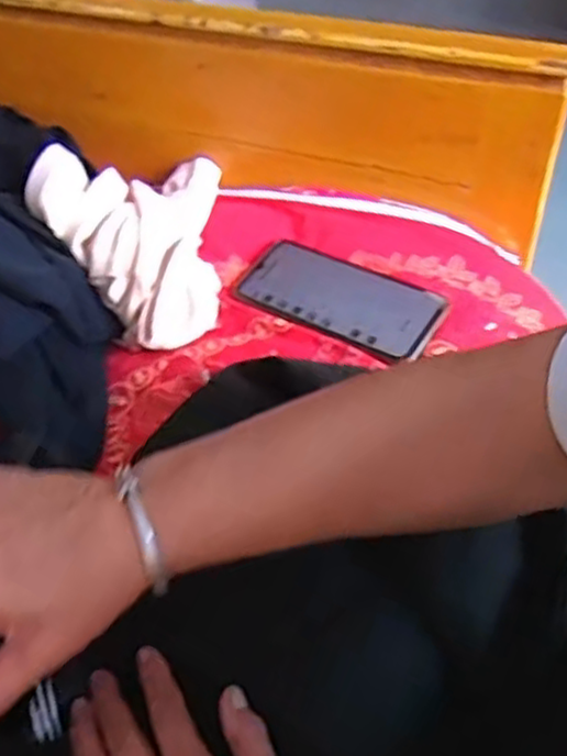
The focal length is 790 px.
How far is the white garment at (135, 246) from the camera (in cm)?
65.1
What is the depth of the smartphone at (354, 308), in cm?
62.9
